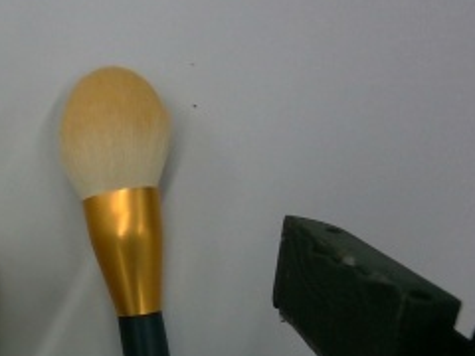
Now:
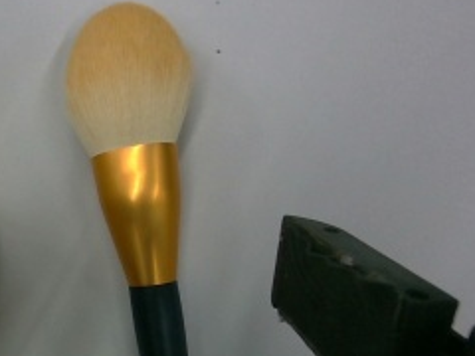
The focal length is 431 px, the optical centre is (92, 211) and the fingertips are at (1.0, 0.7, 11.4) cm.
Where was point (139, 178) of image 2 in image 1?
[125, 218]
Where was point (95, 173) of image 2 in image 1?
[86, 213]
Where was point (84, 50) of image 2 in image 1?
[74, 108]
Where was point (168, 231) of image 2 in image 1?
[152, 266]
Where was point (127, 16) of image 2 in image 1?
[112, 78]
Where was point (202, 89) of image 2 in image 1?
[180, 140]
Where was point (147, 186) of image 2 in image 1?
[132, 225]
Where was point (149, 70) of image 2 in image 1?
[131, 124]
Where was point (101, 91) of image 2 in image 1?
[90, 143]
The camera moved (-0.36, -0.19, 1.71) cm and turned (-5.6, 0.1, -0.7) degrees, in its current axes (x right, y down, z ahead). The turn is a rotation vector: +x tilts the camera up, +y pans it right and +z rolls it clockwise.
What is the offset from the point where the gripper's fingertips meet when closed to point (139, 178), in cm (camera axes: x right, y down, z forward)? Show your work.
In image 1: (125, 218)
Lens distortion: small, but the point shifts too little to triangulate reliably
Depth by eye ≈ 13.9 cm
Right of the camera = (x − centre x) × depth ÷ focal length = (139 − 92) × 13.9 ÷ 431 = 1.5 cm
Down from the camera = (y − centre y) × depth ÷ focal length = (178 − 211) × 13.9 ÷ 431 = -1.1 cm
Offset = (right, down, depth) − fingertips = (1.5, -1.1, 13.9) − (1.0, 0.7, 11.4) = (0.5, -1.8, 2.5) cm
If I closed now, would that point be between the fingertips? no
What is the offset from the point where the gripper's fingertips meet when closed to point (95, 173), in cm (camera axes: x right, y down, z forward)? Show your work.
In image 1: (86, 213)
Lens distortion: small
With the camera's turn undone = (86, 213) rotated by (5.6, -0.1, 0.7) degrees = (85, 171)
Parallax in x = 85 − 95 = -10 px
Pixels from centre = 85 − 92 = -7 px
Depth = (focal length × move right − pixels from centre × move ahead) ÷ parallax = (431 × (-0.36) − (-7) × 1.71) ÷ (-10) = (-155.16 − (-11.97)) ÷ (-10) = -143.19 ÷ (-10) = 14.3 cm
Right of the camera = (x − centre x) × depth ÷ focal length = (95 − 92) × 14.3 ÷ 431 = 0.1 cm
Down from the camera = (y − centre y) × depth ÷ focal length = (173 − 211) × 14.3 ÷ 431 = -1.3 cm
Offset = (right, down, depth) − fingertips = (0.1, -1.3, 14.3) − (1.0, 0.7, 11.4) = (-0.9, -2.0, 2.9) cm
If I closed now, would that point be between the fingertips? no
